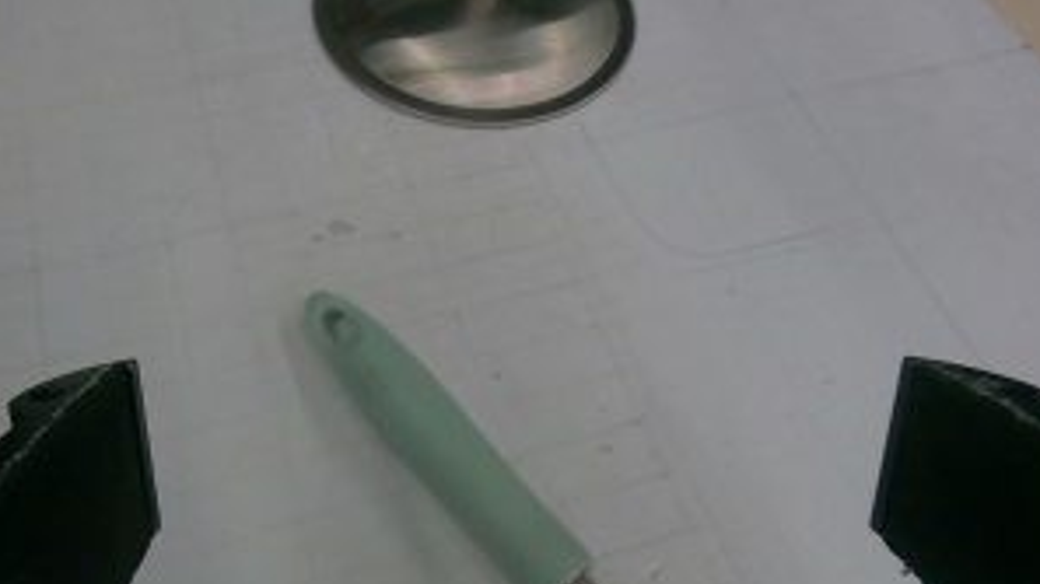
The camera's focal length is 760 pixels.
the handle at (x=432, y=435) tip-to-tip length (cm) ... 12.3
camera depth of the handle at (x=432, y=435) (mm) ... 230
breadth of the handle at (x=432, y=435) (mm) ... 22
